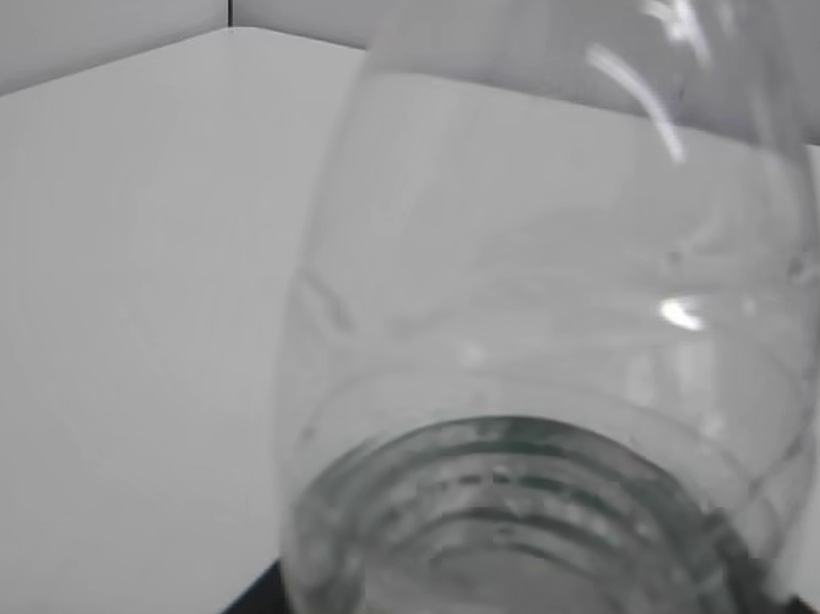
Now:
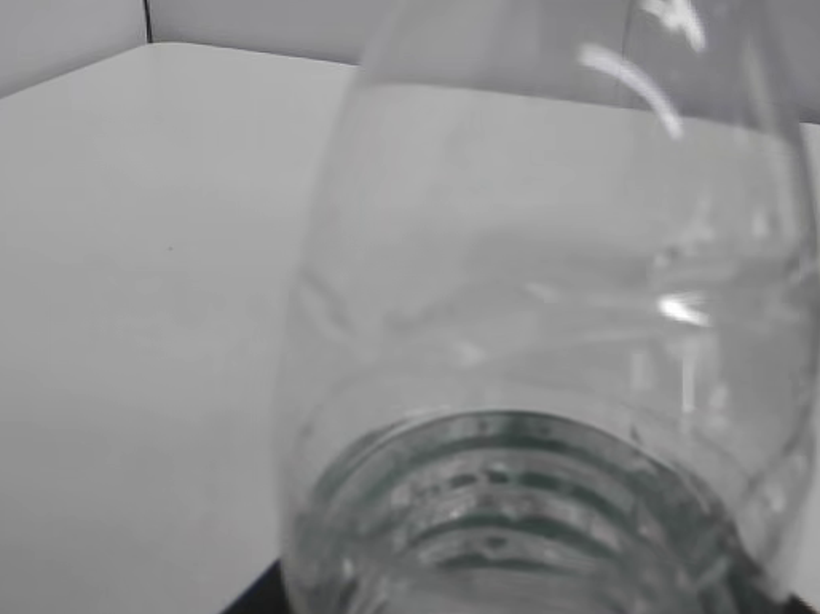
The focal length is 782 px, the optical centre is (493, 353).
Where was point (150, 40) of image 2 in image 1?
[230, 24]
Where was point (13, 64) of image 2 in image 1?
[100, 36]
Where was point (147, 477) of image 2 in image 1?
[228, 439]
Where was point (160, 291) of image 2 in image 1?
[238, 265]
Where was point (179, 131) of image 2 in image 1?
[255, 115]
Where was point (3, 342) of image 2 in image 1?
[93, 299]
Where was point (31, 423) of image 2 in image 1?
[120, 378]
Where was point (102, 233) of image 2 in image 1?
[184, 206]
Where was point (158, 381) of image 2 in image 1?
[238, 350]
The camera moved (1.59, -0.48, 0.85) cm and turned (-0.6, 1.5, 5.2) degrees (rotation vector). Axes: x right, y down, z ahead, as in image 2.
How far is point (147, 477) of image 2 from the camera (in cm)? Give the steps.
Same point in image 1: (228, 439)
Lens distortion: small
Without the rotation = (228, 439) rotated by (0.6, -1.5, -5.2) degrees = (214, 456)
Disparity in x = 214 − 147 = 67 px
Pixels from centre = 214 − 493 = -279 px
Depth = (focal length × move right − pixels from centre × move ahead) / disparity = (782 × 1.59 − (-279) × 0.85) / 67 = (1243.38 − (-237.15)) / 67 = 1480.53 / 67 = 22.1 cm
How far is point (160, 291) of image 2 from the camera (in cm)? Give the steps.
Same point in image 1: (238, 265)
Lens distortion: small
Without the rotation = (238, 265) rotated by (0.6, -1.5, -5.2) degrees = (207, 281)
Disparity in x = 207 − 160 = 47 px
Pixels from centre = 207 − 493 = -286 px
Depth = (focal length × move right − pixels from centre × move ahead) / disparity = (782 × 1.59 − (-286) × 0.85) / 47 = (1243.38 − (-243.1)) / 47 = 1486.48 / 47 = 31.6 cm
